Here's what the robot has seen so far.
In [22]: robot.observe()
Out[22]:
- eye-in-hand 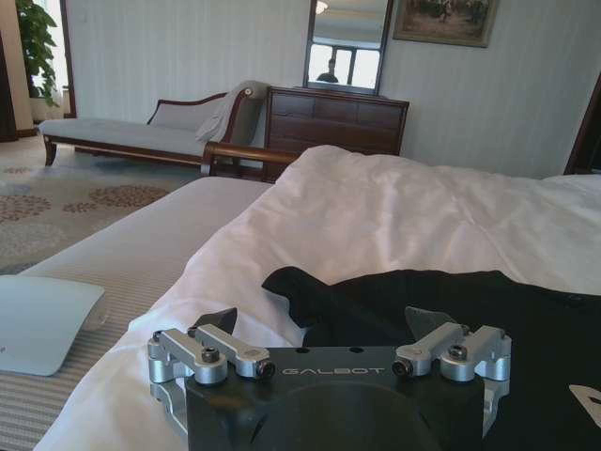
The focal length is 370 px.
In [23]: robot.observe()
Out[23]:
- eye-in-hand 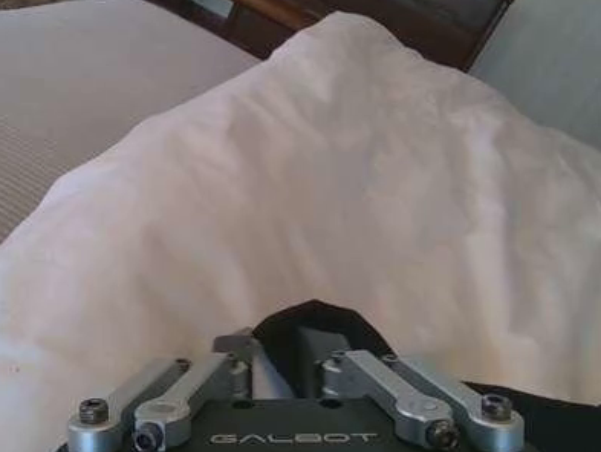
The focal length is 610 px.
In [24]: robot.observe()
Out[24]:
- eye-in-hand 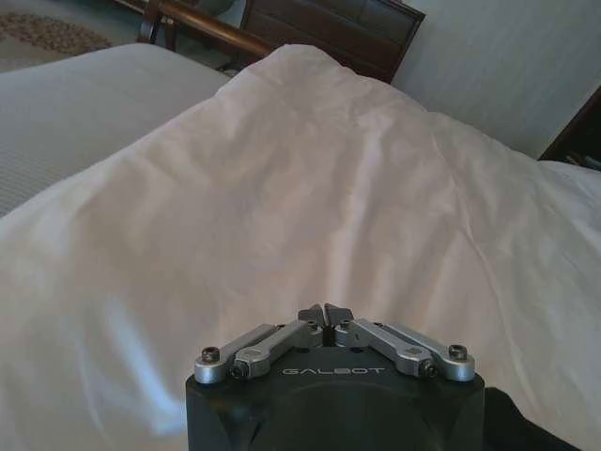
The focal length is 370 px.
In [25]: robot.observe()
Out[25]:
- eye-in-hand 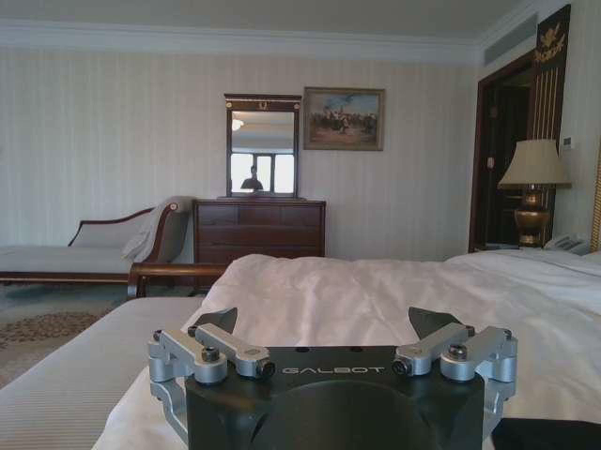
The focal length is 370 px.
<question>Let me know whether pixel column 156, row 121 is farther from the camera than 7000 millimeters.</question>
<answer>no</answer>
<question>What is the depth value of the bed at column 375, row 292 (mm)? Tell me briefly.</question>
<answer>1160 millimeters from the camera.</answer>
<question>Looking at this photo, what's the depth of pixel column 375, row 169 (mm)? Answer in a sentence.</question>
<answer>The camera is 3730 millimeters from pixel column 375, row 169.</answer>
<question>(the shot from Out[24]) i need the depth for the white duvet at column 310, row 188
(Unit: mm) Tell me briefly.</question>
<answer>Somewhere near 495 millimeters.</answer>
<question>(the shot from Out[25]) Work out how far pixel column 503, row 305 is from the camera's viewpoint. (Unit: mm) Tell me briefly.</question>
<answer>About 1038 millimeters from the camera.</answer>
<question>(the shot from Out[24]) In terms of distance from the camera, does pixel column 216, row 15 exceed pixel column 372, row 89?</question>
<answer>yes</answer>
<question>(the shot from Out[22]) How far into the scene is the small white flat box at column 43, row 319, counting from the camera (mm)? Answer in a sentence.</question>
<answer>Its depth is about 541 millimeters.</answer>
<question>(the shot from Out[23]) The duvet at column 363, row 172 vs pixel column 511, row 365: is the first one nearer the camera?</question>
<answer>no</answer>
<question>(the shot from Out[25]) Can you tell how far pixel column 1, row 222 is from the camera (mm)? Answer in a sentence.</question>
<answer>I'd estimate 3535 millimeters.</answer>
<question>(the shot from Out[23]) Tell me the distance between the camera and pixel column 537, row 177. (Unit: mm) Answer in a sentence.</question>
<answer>The camera is 836 millimeters from pixel column 537, row 177.</answer>
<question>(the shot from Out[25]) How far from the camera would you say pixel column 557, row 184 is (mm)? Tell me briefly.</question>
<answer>Looks like 2382 millimeters.</answer>
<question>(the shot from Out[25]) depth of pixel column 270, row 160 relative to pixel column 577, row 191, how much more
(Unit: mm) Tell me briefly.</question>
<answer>By about 1218 millimeters.</answer>
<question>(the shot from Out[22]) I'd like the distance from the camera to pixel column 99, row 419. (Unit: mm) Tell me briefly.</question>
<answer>Roughly 233 millimeters.</answer>
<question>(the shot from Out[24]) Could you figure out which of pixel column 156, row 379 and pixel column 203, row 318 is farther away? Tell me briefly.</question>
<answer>Probably pixel column 203, row 318.</answer>
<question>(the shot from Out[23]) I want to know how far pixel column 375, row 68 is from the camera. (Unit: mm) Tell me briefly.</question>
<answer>About 1063 millimeters from the camera.</answer>
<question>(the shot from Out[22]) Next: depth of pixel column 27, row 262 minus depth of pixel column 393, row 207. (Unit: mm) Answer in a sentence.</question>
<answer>It's 841 millimeters farther away.</answer>
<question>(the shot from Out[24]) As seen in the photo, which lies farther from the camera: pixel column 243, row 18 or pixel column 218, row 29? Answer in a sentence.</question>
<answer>That would be pixel column 243, row 18.</answer>
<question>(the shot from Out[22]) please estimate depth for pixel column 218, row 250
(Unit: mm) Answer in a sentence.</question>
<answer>I'd estimate 467 millimeters.</answer>
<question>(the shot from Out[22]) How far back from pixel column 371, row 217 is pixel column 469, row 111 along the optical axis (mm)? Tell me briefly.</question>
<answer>About 2566 millimeters.</answer>
